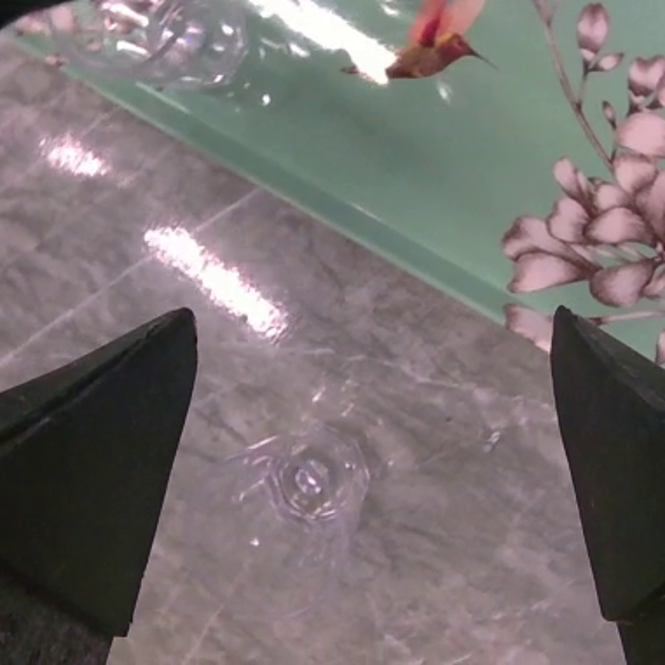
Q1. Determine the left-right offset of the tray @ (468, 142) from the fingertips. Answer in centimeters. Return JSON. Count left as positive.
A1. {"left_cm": -3.7}

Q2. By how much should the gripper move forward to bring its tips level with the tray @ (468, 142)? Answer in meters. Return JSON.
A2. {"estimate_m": 0.148}

